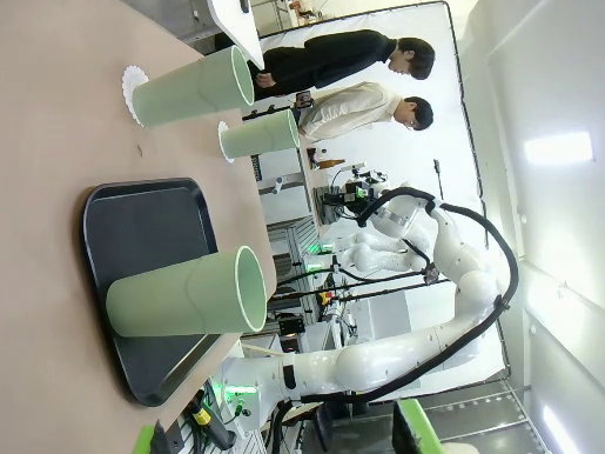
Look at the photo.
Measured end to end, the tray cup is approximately 17.0 centimetres.
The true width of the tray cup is 7.2 centimetres.
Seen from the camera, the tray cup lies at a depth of 39.3 centimetres.
